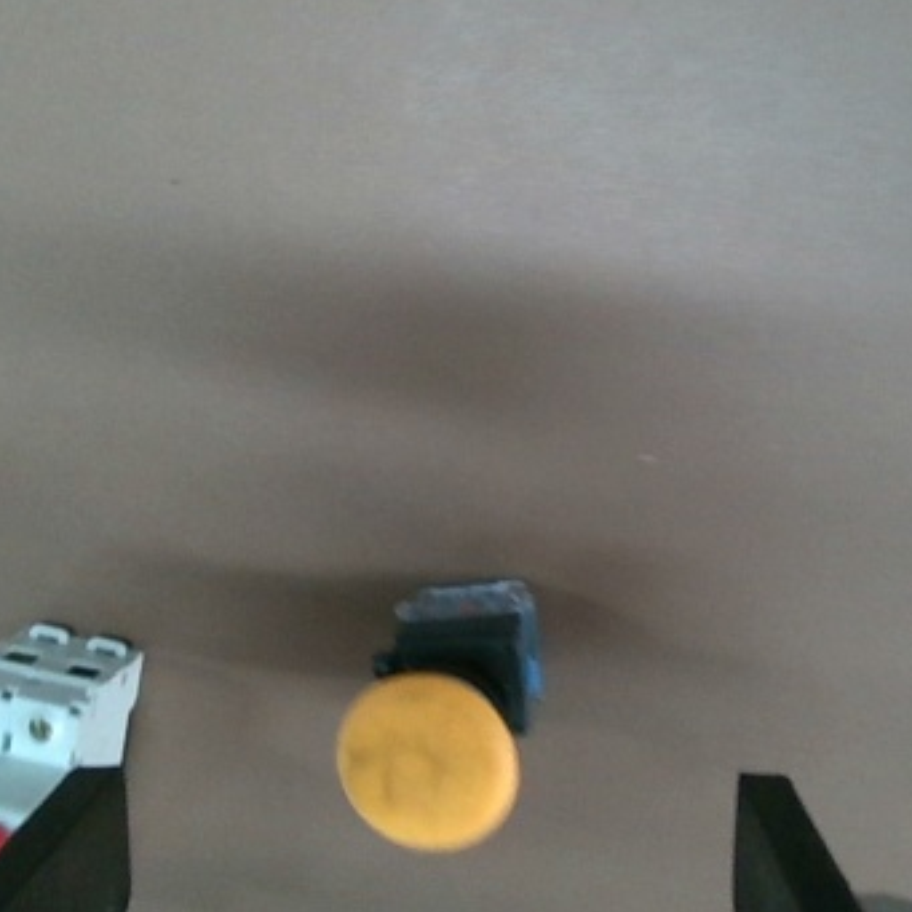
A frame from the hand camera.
From this vantage point, how far off is the yellow button? Roughly is fine. Tell me briefly.
It's 22 cm away.
